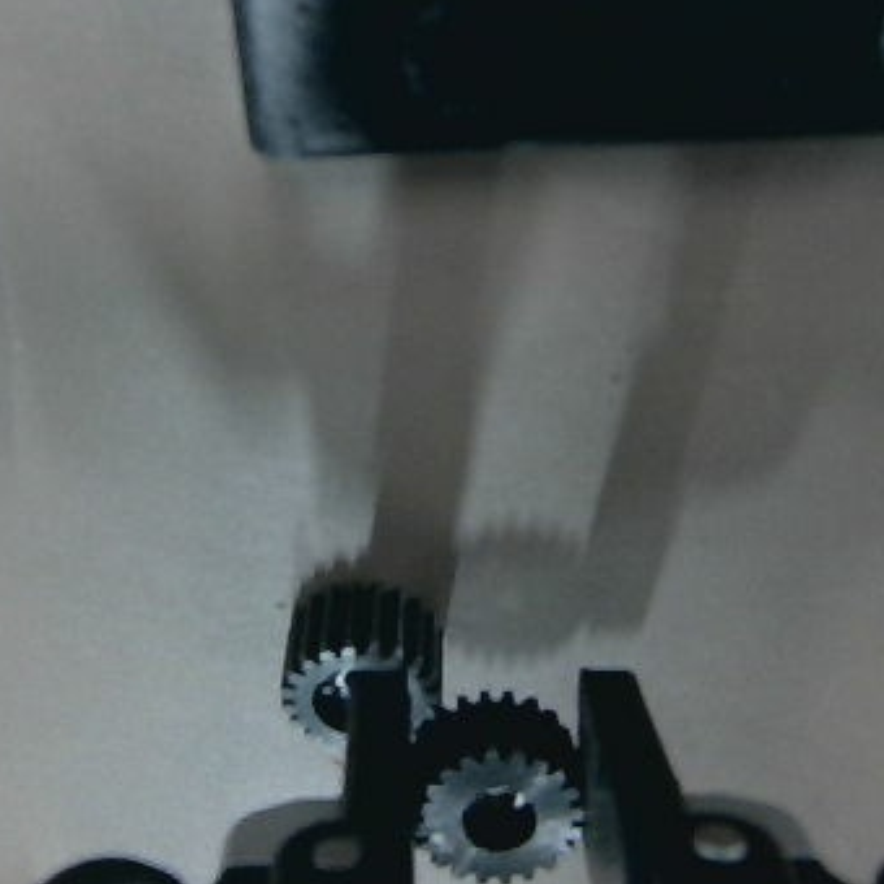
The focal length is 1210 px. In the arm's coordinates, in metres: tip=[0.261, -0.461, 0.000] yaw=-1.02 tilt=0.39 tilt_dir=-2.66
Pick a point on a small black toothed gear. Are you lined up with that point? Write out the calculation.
Small black toothed gear: pixel (349, 630)
Spot straight below the gripper: (493, 743)
Offset right in the image ≈ -0.019 m
Offset up in the image ≈ 0.017 m
Image right, in the arm's axes = (cos(yaw), sin(yaw)) = (cos(-1.02), sin(-1.02)) = (0.523, -0.852)
Image up, in the arm's axes = (-sin(yaw), cos(yaw)) = (0.852, 0.523)
Move = offset right * image right + offset up * image up = -0.019 * (0.523, -0.852) + 0.017 * (0.852, 0.523) = (0.005, 0.025) m
New position = tip + move = (0.261, -0.461) + (0.005, 0.025) = (0.266, -0.436) m
Length of the move = sqrt(0.005^2 + 0.025^2) = 0.025 m
Lined up (within 0.02 m)? 0.025 >= 0.02, so no
